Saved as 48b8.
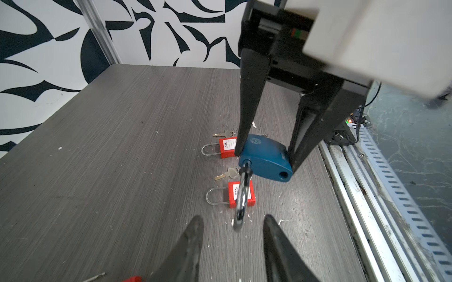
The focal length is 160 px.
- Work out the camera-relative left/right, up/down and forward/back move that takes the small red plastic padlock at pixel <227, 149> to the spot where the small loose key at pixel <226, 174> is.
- left 0.00 meters / down 0.05 meters / back 0.02 meters
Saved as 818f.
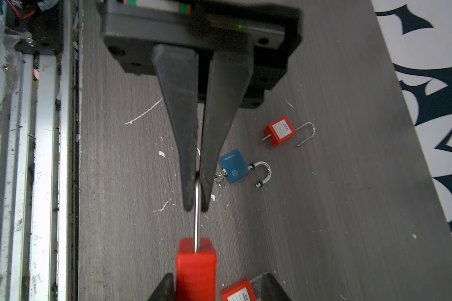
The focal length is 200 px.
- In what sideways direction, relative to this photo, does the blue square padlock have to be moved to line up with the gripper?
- left
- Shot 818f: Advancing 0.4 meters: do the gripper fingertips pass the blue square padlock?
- yes
